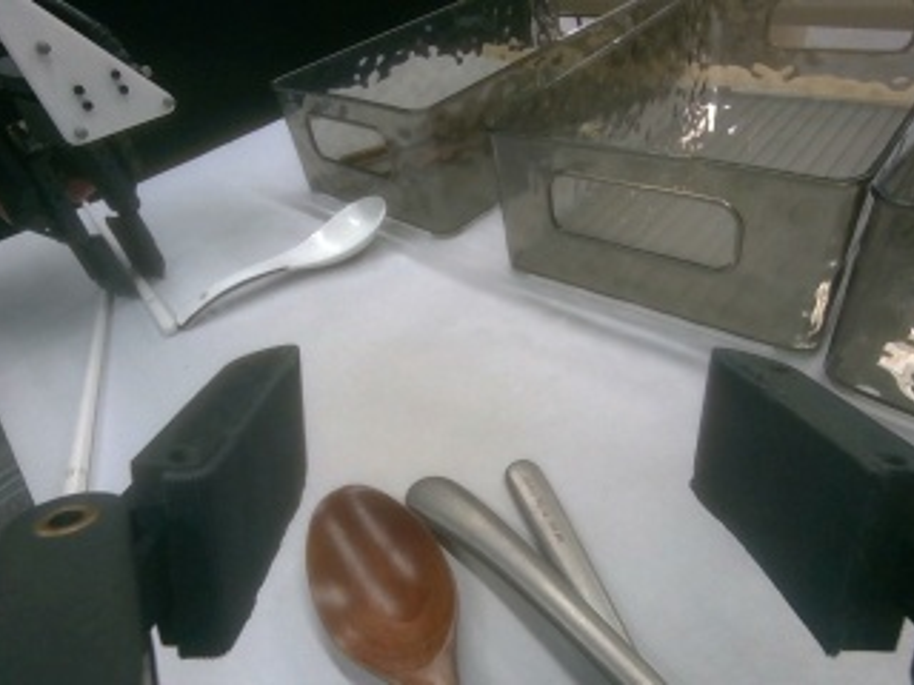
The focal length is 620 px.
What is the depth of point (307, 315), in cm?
32.9
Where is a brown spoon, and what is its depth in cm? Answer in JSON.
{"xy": [384, 595], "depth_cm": 17.9}
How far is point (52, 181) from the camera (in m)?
0.324
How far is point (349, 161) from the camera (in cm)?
38.7
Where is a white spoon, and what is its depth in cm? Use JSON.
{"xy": [341, 235], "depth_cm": 36.4}
